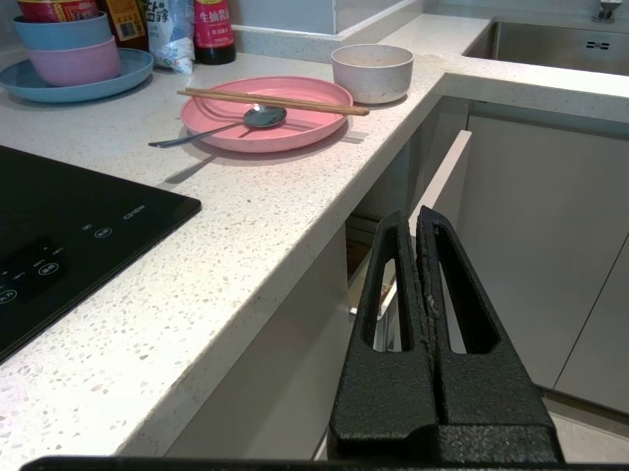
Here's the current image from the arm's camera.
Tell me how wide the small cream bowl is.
10.6 centimeters

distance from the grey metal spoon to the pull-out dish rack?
28.3 centimeters

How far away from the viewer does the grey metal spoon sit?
49.2 centimeters

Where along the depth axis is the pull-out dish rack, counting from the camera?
58.3 centimeters

